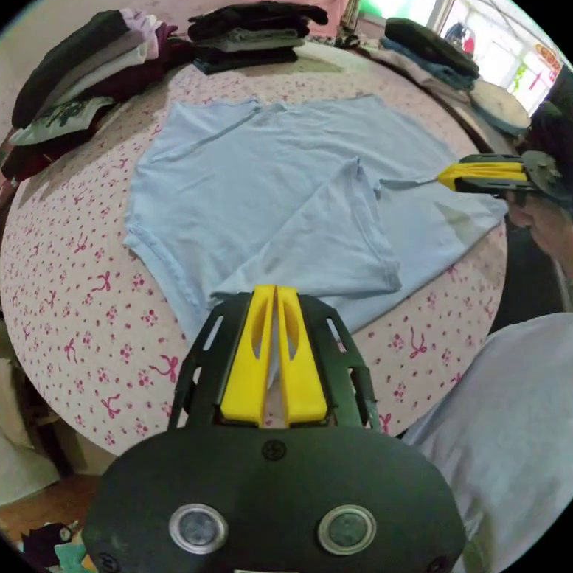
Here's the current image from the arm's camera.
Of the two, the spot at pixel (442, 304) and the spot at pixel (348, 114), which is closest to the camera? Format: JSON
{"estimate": "spot at pixel (442, 304)"}
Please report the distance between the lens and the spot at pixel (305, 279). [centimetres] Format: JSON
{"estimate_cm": 18.1}
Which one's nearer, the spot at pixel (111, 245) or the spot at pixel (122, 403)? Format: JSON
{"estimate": "spot at pixel (122, 403)"}
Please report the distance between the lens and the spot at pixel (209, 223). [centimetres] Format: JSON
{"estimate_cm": 19.7}
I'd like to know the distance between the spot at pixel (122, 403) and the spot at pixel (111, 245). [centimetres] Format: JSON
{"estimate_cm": 17.5}
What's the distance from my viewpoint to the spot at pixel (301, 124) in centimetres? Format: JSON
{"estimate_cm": 25.9}
